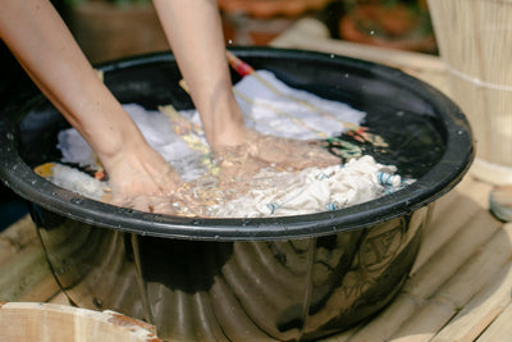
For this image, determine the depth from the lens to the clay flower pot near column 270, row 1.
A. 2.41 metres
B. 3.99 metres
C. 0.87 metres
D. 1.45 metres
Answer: A
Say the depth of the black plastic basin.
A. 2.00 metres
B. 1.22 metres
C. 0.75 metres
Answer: B
